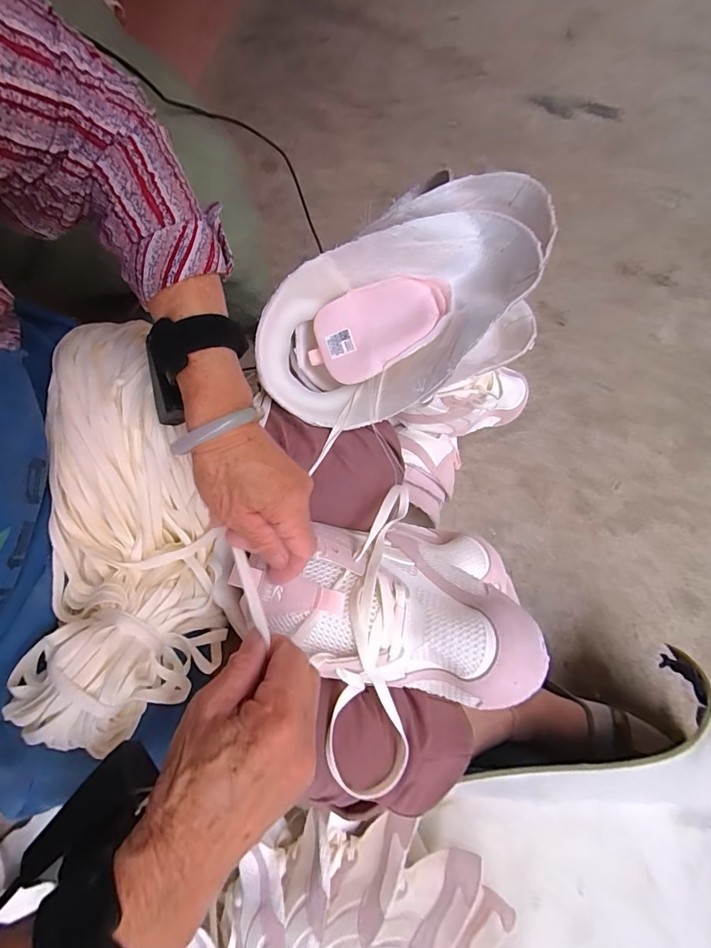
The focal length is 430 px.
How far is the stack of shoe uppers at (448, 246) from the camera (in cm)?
38.1
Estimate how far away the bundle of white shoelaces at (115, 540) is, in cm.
33.8
